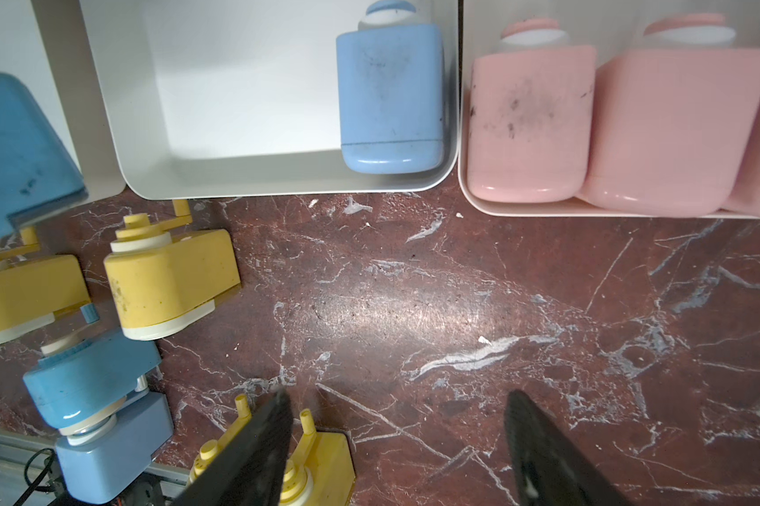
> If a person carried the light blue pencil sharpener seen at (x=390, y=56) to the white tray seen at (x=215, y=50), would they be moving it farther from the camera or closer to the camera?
farther
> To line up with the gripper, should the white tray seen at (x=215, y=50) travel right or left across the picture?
right
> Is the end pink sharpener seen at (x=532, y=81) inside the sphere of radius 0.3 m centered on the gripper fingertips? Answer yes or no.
yes
